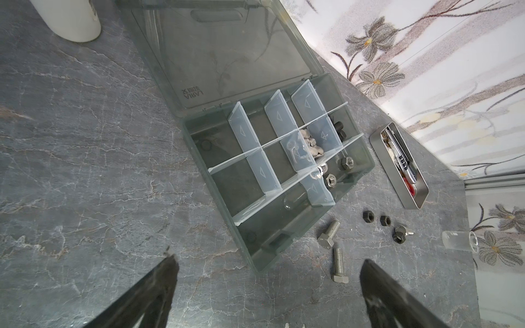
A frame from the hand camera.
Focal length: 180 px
Asked which side of the silver screw at (325, 239) the white bottle at (70, 17) is on, which answer would be a lie, right or left?
a) left
b) right
=> b) right
Were the silver nut at (347, 162) dragged directly away from the gripper, would it drift right or left in this view?
a) left
b) right
=> b) right
If we cropped this photo down to only its right half, would the white bottle at (70, 17) still be in it?
a) no
b) yes
=> a) no
Which side of the photo is the silver nut at (347, 162) on, left or right?
a) left
b) right
=> b) right
